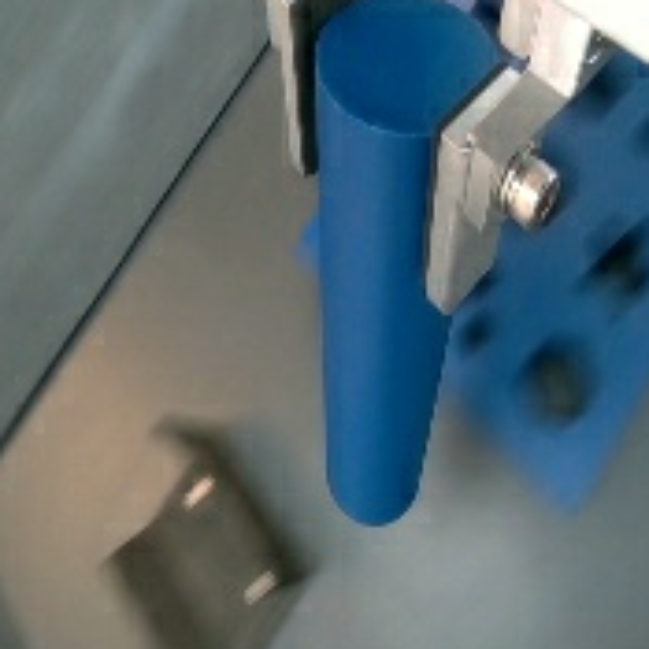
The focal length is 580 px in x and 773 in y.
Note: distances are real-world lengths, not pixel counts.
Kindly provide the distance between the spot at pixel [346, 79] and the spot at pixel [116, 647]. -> 45.5 cm
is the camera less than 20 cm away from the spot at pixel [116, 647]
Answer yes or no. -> No
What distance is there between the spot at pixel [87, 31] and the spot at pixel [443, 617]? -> 43.8 cm
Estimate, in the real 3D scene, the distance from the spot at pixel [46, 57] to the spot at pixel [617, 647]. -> 53.2 cm
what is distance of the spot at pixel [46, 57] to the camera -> 47.6 cm
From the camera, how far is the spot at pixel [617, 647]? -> 35.8 cm
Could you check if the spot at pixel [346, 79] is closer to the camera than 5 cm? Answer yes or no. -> No
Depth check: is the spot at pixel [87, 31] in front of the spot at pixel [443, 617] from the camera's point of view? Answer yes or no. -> No
